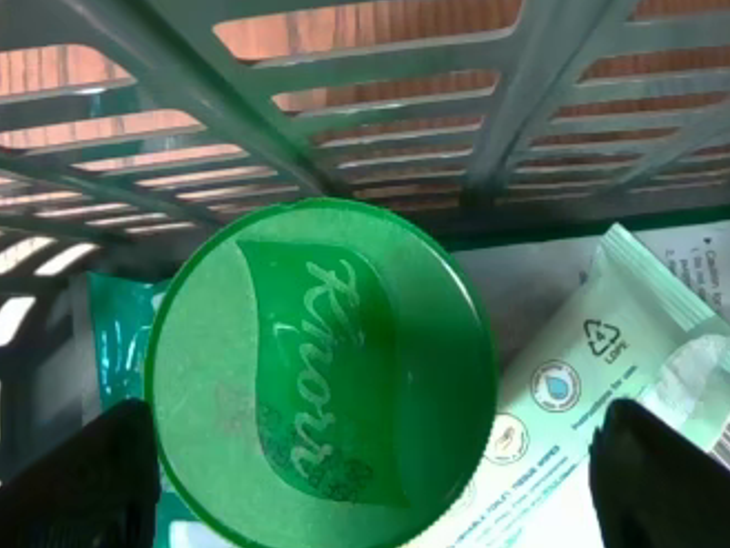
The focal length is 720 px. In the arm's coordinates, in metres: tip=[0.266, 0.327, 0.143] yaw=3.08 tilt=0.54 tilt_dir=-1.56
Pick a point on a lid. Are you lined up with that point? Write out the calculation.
Lid: at (318, 371)
Where the gripper would land: (374, 379)
Gap right in the picture ≈ -0.011 m
Gap up in the picture ≈ 0.001 m
Picture right, in the arm's axes = (cos(yaw), sin(yaw)) = (cos(3.08), sin(3.08)) = (-0.998, 0.062)
Picture up, in the arm's axes = (-sin(yaw), cos(yaw)) = (-0.062, -0.998)
Move = gap right × picture right + gap up × picture up = -0.011 × (-0.998, 0.062) + 0.001 × (-0.062, -0.998) = (0.011, -0.002) m
Target = tip + move = (0.266, 0.327) + (0.011, -0.002) = (0.277, 0.325) m
Distance to move = √(0.011² + (-0.002)²) = 0.011 m
Lined up (within 0.02 m)? 0.011 < 0.02, so yes
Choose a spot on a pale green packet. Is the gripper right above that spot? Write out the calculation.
Pale green packet: at (713, 393)
Where the gripper would land: (374, 379)
Gap right in the picture ≈ 0.088 m
Gap up in the picture ≈ -0.015 m
Picture right, in the arm's axes = (cos(yaw), sin(yaw)) = (cos(3.08), sin(3.08)) = (-0.998, 0.062)
Picture up, in the arm's axes = (-sin(yaw), cos(yaw)) = (-0.062, -0.998)
Move = gap right × picture right + gap up × picture up = 0.088 × (-0.998, 0.062) + (-0.015) × (-0.062, -0.998) = (-0.087, 0.020) m
Target = tip + move = (0.266, 0.327) + (-0.087, 0.020) = (0.179, 0.347) m
Distance to move = √((-0.087)² + 0.020²) = 0.089 m
Lined up (within 0.02 m)? 0.089 ≥ 0.02, so no
